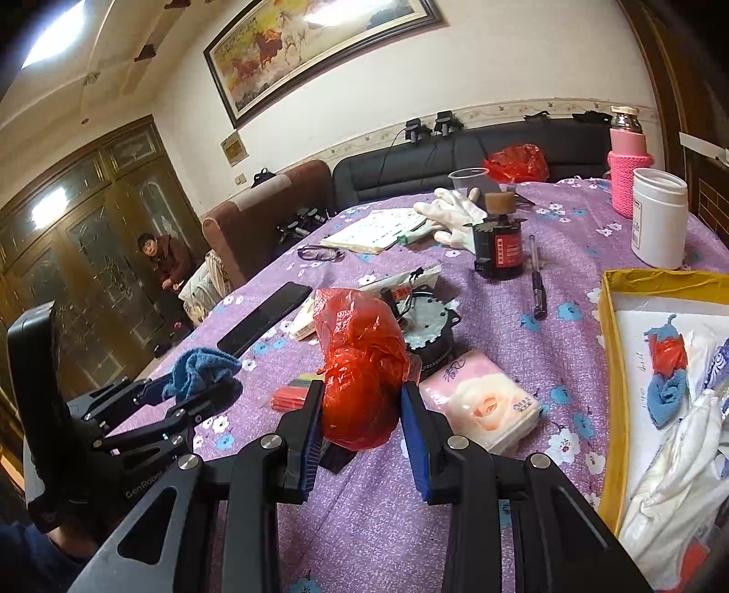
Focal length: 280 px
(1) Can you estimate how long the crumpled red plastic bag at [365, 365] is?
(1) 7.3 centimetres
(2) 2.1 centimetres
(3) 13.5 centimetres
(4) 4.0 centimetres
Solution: 1
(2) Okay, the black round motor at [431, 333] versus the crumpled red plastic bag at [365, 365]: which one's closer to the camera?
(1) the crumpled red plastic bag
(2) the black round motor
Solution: 1
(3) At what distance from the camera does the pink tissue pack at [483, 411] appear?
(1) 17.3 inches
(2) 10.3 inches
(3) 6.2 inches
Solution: 3
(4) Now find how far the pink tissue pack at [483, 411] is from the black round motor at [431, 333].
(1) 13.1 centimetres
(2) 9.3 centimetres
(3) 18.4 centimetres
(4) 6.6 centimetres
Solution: 4
